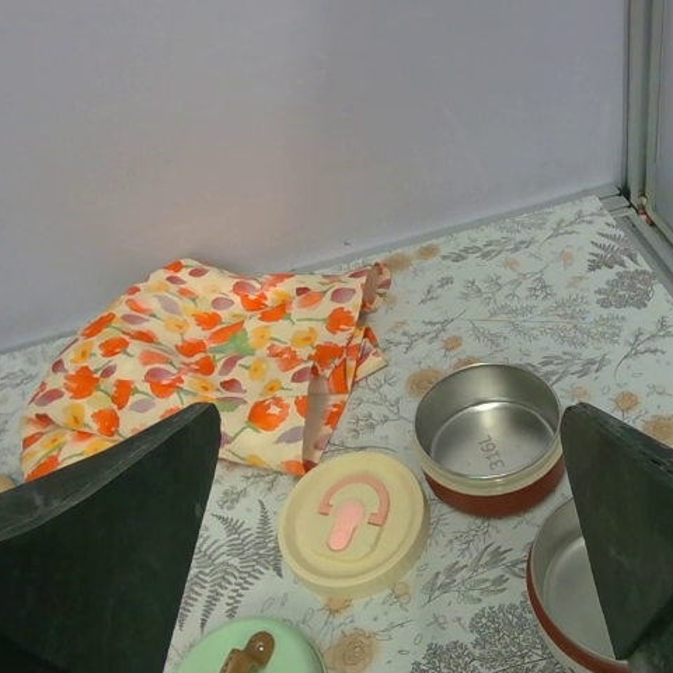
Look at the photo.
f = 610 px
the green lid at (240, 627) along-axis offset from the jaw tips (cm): 3.4
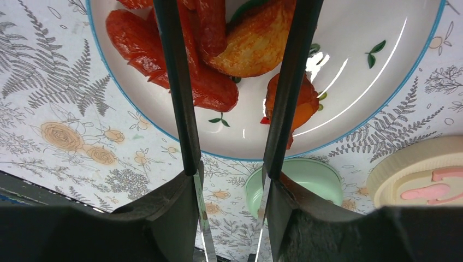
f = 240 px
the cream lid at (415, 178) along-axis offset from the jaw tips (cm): 3.1
